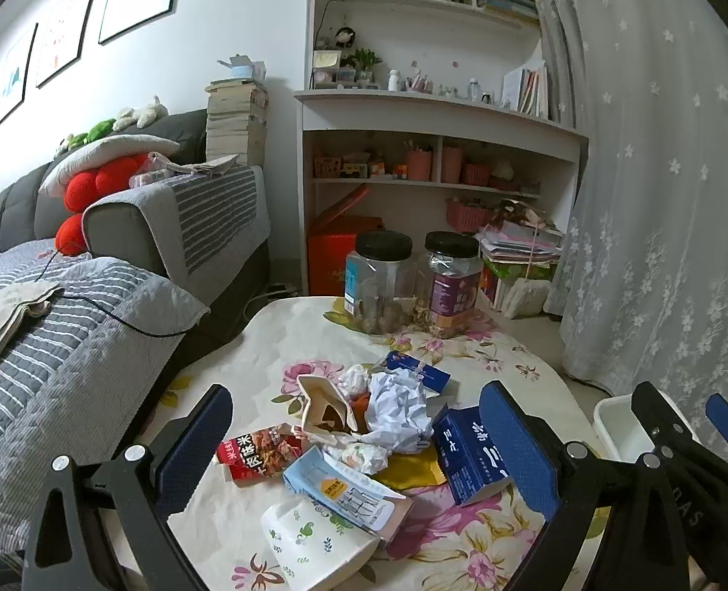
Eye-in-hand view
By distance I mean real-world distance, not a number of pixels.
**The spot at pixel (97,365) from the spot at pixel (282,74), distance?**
121.3 cm.

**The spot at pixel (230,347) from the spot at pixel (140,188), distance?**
36.7 cm.

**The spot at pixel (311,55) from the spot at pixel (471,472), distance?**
125.0 cm.

